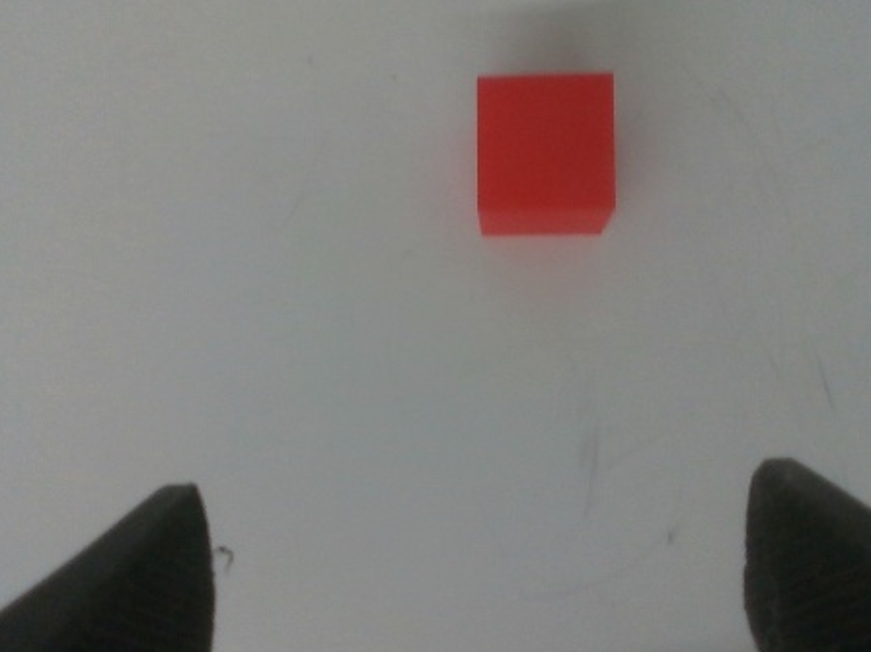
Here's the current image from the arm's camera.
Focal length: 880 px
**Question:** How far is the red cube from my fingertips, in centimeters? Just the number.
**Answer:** 20.4

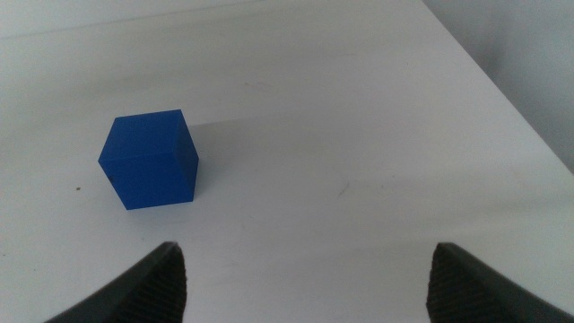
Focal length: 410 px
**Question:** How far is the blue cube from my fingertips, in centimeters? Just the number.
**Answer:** 19.0

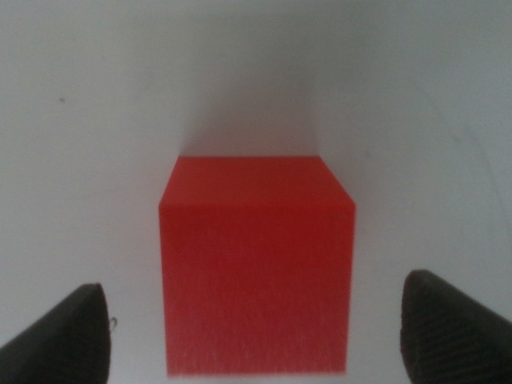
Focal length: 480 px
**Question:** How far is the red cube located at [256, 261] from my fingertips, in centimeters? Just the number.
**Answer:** 1.4

